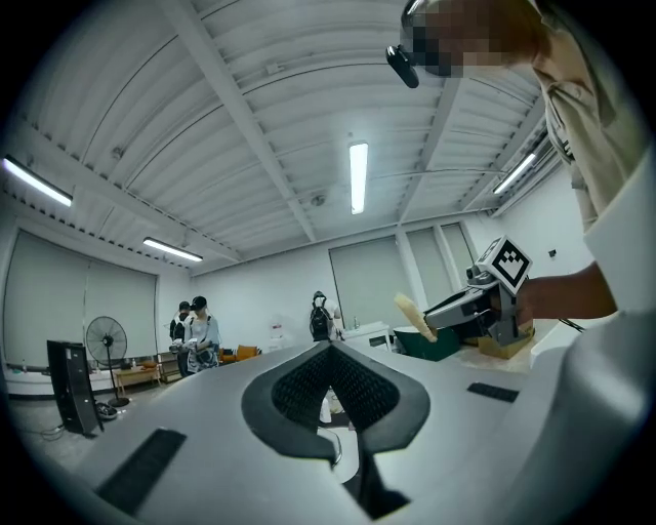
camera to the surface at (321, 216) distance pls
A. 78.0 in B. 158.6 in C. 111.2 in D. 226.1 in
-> C
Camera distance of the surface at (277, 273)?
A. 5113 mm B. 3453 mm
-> B
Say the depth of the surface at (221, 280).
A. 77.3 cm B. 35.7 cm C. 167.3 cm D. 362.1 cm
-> D
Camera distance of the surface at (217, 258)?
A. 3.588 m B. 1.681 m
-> A
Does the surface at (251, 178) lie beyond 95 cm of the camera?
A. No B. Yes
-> B
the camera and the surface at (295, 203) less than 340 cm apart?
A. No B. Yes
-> B
